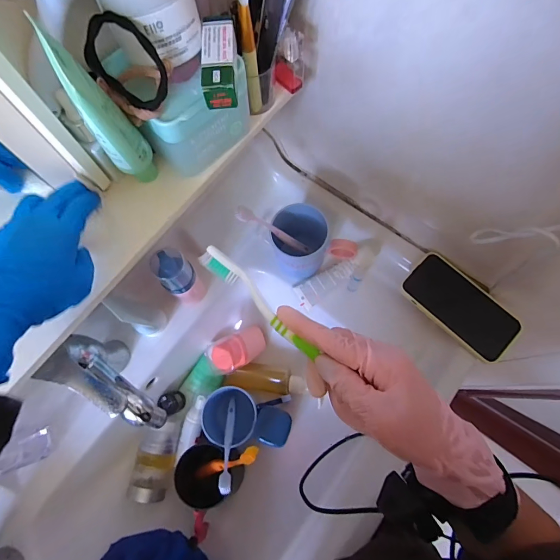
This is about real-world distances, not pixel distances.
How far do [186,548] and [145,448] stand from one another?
5.88 inches

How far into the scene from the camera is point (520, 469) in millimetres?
1156

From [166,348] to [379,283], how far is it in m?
0.341

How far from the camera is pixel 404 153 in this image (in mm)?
426

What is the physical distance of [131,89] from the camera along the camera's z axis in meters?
0.270

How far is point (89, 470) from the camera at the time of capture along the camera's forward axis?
0.517 meters

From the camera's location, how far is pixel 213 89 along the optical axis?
0.256 m

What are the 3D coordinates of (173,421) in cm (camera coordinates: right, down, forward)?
(-17.4, 22.9, 56.8)

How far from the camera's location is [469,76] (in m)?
0.298

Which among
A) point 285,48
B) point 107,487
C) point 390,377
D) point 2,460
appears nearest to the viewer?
point 390,377

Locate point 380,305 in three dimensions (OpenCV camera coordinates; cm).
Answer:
(15.5, 4.0, 53.6)

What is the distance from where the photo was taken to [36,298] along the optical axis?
0.790ft

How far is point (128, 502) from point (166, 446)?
90 millimetres

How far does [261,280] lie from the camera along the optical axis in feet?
1.861

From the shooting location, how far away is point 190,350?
588 millimetres

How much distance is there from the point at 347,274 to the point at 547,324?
0.933 ft

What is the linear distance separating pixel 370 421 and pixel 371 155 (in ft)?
1.111

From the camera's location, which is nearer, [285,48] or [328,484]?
[285,48]

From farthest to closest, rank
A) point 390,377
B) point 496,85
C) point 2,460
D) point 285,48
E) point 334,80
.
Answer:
point 2,460
point 334,80
point 285,48
point 496,85
point 390,377

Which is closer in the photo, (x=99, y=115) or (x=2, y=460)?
(x=99, y=115)

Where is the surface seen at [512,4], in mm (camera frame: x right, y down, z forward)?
(157, -186, 236)

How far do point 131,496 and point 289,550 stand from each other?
0.245 metres

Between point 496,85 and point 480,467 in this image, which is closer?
point 480,467
